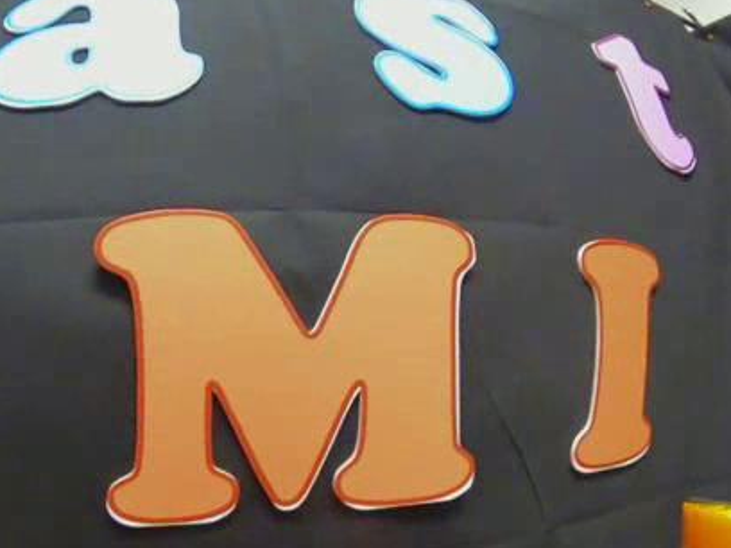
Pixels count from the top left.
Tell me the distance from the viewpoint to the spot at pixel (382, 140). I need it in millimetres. Approximately 598 mm.
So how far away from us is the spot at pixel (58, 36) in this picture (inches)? Approximately 21.4 in.
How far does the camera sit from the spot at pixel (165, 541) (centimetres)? Approximately 44.7 cm.
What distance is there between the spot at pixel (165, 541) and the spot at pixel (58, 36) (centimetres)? Approximately 63.1 cm.
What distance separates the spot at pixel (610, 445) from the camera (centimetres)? Approximately 63.0 cm.
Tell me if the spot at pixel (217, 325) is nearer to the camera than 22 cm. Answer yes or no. No.
